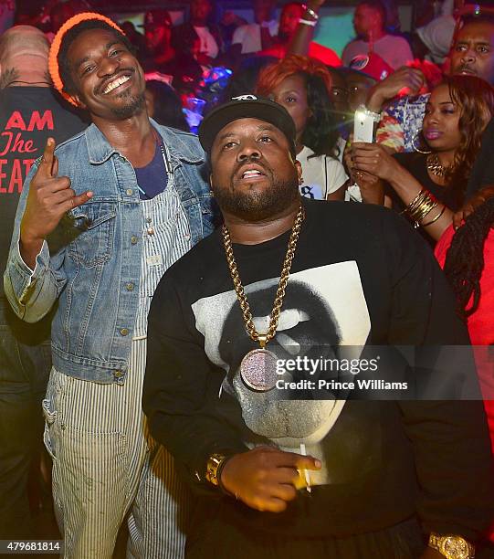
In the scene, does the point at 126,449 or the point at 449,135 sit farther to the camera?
the point at 449,135

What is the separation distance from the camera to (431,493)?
1546mm

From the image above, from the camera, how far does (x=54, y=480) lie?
221cm

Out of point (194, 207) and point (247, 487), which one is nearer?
point (247, 487)

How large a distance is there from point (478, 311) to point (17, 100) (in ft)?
5.61

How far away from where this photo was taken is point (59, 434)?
7.01 ft

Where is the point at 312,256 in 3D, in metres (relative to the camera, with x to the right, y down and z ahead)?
(0.16, -0.05, 1.62)

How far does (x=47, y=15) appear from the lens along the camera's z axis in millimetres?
3455

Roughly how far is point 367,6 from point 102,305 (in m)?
2.98

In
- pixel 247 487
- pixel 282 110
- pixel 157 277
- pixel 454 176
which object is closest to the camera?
pixel 247 487

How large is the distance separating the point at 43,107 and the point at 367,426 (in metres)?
1.61

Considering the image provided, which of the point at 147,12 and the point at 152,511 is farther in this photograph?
the point at 147,12

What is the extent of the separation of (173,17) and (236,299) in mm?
3201

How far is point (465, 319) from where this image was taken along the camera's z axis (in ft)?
5.94

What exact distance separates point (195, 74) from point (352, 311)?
9.26 feet

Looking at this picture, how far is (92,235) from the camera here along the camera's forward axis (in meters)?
2.12

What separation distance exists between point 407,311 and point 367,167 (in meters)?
0.90

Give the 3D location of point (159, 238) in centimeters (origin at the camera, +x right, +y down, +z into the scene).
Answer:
(-27, -13, 215)

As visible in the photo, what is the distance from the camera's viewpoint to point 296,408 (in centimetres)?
164

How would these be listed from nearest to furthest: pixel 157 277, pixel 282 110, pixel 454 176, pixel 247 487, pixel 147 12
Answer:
pixel 247 487 < pixel 282 110 < pixel 157 277 < pixel 454 176 < pixel 147 12

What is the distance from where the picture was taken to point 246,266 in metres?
1.67

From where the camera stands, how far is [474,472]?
151cm

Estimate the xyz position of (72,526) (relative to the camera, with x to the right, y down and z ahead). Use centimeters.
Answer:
(-55, 77, 215)
